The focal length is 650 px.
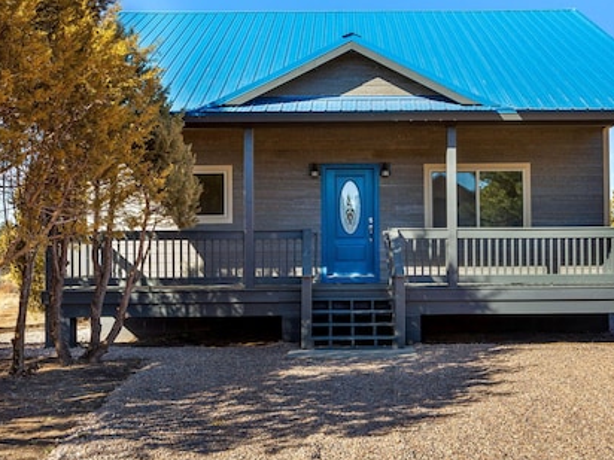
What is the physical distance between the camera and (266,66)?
12449mm

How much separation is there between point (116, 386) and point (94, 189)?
2276 millimetres

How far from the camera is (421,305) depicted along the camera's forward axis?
32.9 ft

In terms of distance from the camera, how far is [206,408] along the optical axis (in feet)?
20.8

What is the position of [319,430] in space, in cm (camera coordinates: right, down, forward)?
(11, 170, 548)

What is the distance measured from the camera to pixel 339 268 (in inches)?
473

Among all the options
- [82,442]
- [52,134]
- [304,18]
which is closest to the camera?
[82,442]

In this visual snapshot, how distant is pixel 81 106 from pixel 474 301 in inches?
247

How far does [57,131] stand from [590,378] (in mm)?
6360

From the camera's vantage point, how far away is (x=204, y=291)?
1021 cm

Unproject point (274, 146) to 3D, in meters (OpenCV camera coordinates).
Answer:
(-0.59, -1.55, 12.24)

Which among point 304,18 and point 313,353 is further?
point 304,18

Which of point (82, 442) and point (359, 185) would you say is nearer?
point (82, 442)

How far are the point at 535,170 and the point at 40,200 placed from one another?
343 inches

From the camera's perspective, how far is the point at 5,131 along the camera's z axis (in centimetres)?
529

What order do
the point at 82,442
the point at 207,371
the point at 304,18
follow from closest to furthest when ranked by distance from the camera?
1. the point at 82,442
2. the point at 207,371
3. the point at 304,18

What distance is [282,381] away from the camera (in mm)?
7505

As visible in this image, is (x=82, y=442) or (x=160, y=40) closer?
(x=82, y=442)

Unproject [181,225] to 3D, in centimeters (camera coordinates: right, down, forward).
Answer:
(-181, -6, 957)

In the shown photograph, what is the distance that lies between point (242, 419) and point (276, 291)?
14.2 feet

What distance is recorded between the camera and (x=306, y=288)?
32.4 ft

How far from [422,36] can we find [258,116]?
18.5 ft

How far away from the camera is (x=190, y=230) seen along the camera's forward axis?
36.8ft
